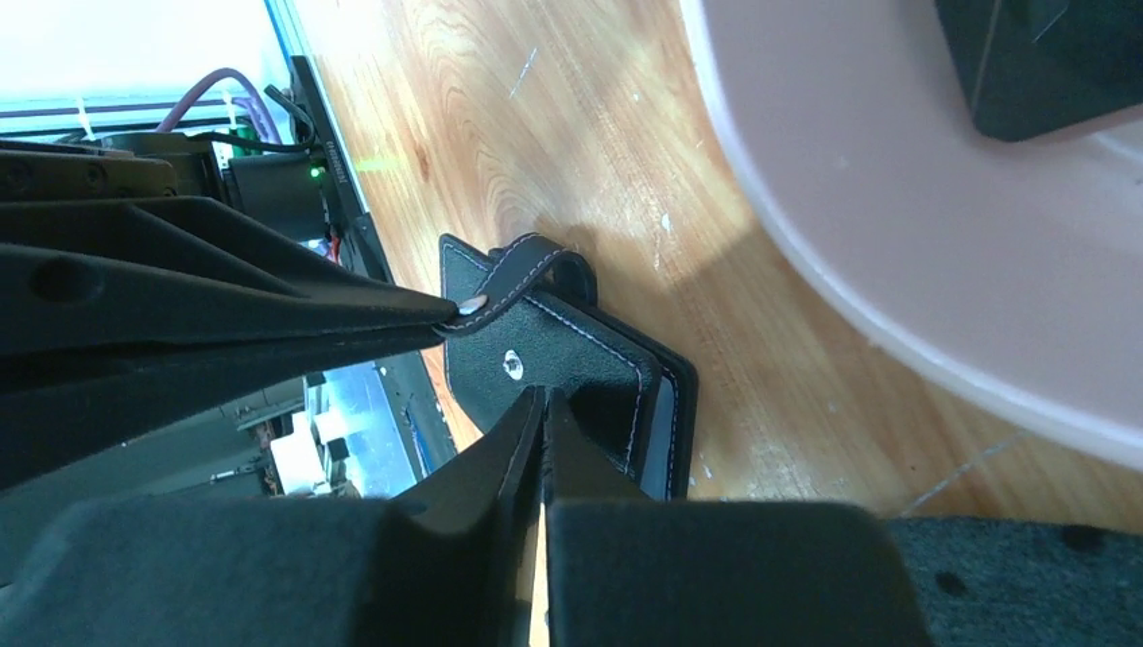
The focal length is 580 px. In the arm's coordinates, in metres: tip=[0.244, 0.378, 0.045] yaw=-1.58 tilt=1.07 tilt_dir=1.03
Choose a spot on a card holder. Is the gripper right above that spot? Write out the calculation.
Card holder: at (553, 343)
Going straight down, the gripper lands at: (621, 371)
Gap right in the picture ≈ -0.002 m
Gap up in the picture ≈ 0.013 m
Picture right, in the arm's axes = (cos(yaw), sin(yaw)) = (cos(-1.58), sin(-1.58)) = (-0.009, -1.000)
Picture up, in the arm's axes = (-sin(yaw), cos(yaw)) = (1.000, -0.009)
Move = gap right × picture right + gap up × picture up = -0.002 × (-0.009, -1.000) + 0.013 × (1.000, -0.009) = (0.013, 0.002) m
New position = tip + move = (0.244, 0.378) + (0.013, 0.002) = (0.257, 0.380) m
Length of the move = √(0.013² + 0.002²) = 0.013 m
Lined up (within 0.02 m)? 0.013 < 0.02, so yes
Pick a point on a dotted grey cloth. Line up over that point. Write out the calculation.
Dotted grey cloth: at (1022, 585)
Going straight down, the gripper lands at: (621, 371)
Gap right in the picture ≈ 0.096 m
Gap up in the picture ≈ 0.010 m (measured parallel to the ground, though from here the point appears below the landing spot)
Picture right, in the arm's axes = (cos(yaw), sin(yaw)) = (cos(-1.58), sin(-1.58)) = (-0.009, -1.000)
Picture up, in the arm's axes = (-sin(yaw), cos(yaw)) = (1.000, -0.009)
Move = gap right × picture right + gap up × picture up = 0.096 × (-0.009, -1.000) + 0.010 × (1.000, -0.009) = (0.009, -0.096) m
New position = tip + move = (0.244, 0.378) + (0.009, -0.096) = (0.253, 0.282) m
Length of the move = √(0.009² + (-0.096)²) = 0.096 m
Already lined up (within 0.02 m)? 0.096 ≥ 0.02, so no
